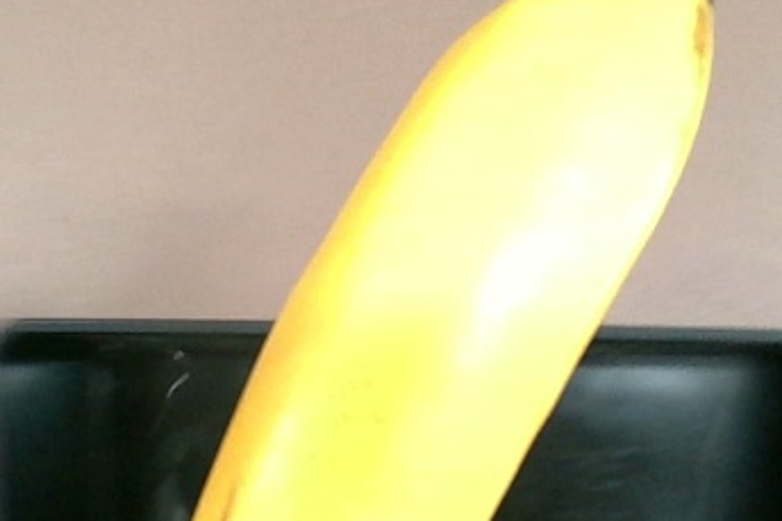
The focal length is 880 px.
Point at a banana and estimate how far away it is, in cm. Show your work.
Location: (444, 426)
Edge pixels: (250, 380), (515, 476)
Size in pixels = sqrt((515 - 250)^2 + (476 - 380)^2) = 282 px
Physical size: about 3.5 cm
Depth = focal length * physical size / size in pixels = 880 * 3.5 / 282 = 10.9 cm
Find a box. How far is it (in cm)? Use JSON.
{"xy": [780, 515], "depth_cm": 36.7}
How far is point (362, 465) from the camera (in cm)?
10.4
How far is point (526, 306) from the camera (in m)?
0.10
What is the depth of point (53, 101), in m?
0.36
